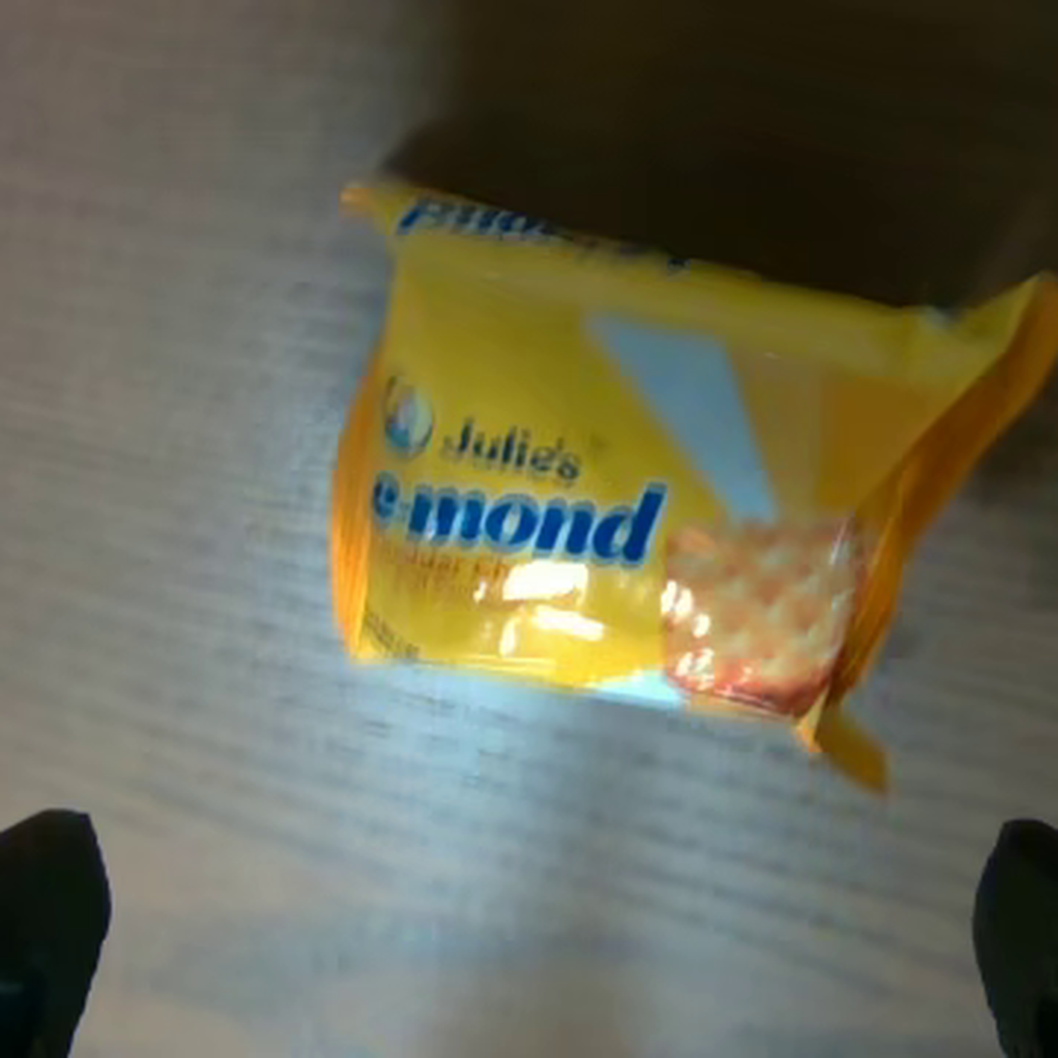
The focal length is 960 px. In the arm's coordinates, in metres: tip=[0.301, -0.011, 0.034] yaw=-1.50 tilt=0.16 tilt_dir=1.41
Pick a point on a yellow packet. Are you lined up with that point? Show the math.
Yellow packet: pixel (665, 439)
Going straight down, the gripper lands at: (578, 634)
Error right in the picture ≈ 0.011 m
Error up in the picture ≈ 0.039 m
Picture right, in the arm's axes = (cos(yaw), sin(yaw)) = (cos(-1.50), sin(-1.50)) = (0.071, -0.997)
Picture up, in the arm's axes = (-sin(yaw), cos(yaw)) = (0.997, 0.071)
Move = error right · picture right + error up · picture up = 0.011 · (0.071, -0.997) + 0.039 · (0.997, 0.071) = (0.040, -0.008) m
Goal = tip + move = (0.301, -0.011) + (0.040, -0.008) = (0.341, -0.019) m
Distance to move = √(0.040² + (-0.008)²) = 0.041 m
Lined up (within 0.02 m)? 0.041 ≥ 0.02, so no
